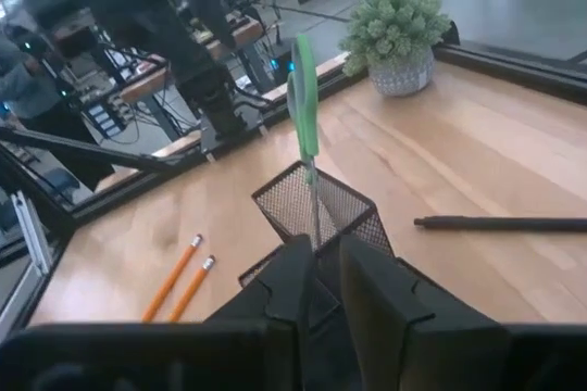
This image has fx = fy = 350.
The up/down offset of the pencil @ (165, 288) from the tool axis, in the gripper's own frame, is 19.5 cm down.
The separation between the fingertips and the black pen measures 24.8 cm.
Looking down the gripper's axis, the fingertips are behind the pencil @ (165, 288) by 25.2 cm.
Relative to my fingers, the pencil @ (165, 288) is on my left.
